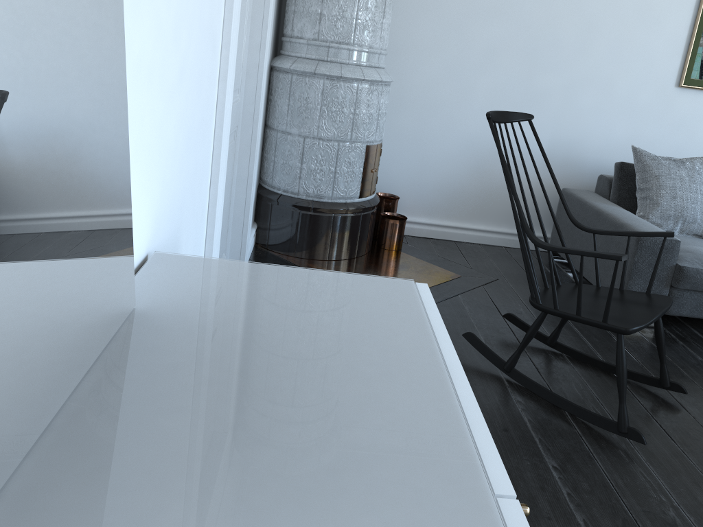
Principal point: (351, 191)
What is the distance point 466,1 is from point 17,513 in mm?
8417

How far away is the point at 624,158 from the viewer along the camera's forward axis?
13.3 ft

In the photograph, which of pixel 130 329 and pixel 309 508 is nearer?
pixel 309 508

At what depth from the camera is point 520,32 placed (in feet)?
12.6

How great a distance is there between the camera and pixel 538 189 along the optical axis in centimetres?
408

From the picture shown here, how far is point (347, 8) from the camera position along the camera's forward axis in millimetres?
3156

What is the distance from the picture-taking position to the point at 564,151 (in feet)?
13.2

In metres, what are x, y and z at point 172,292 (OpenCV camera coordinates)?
(-2.90, 1.64, 9.81)

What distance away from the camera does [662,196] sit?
11.2 feet

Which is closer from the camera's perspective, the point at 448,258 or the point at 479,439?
the point at 479,439

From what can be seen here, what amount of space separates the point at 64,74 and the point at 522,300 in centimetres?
293

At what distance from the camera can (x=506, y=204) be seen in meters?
4.09

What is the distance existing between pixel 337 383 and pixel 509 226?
6.16 meters

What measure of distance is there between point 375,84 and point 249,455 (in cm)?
738

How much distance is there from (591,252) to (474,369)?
70 cm

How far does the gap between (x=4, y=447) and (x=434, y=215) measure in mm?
3642

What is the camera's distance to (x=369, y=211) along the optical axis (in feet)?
11.5

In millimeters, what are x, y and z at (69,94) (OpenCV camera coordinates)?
(-315, -109, 675)

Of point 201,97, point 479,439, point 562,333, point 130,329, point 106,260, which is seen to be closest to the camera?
point 479,439

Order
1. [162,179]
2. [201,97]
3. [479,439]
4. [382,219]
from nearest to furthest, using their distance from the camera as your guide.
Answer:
[479,439], [162,179], [201,97], [382,219]

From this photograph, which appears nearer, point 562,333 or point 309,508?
point 562,333

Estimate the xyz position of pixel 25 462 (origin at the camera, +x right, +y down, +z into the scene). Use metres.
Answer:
(-4.42, 3.67, 8.20)

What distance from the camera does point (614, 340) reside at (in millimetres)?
2875
